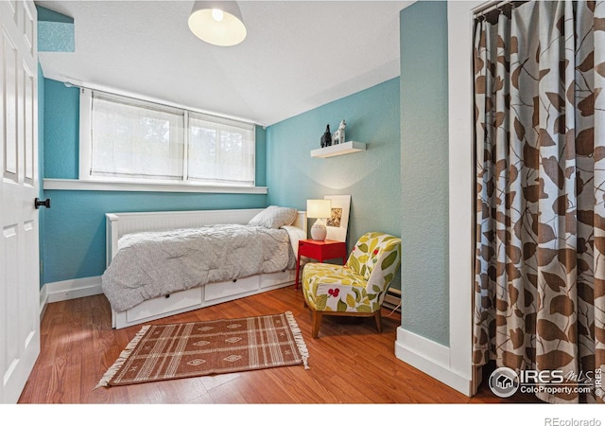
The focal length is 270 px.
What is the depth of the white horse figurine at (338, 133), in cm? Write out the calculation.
Edge pixels: (342, 119), (341, 143)
Physical size: about 27.9 cm
Size in pixels = sqrt((342 - 341)^2 + (143 - 119)^2) = 24 px
Depth = focal length * physical size / size in pixels = 270 * 27.9 / 24 = 313.9 cm
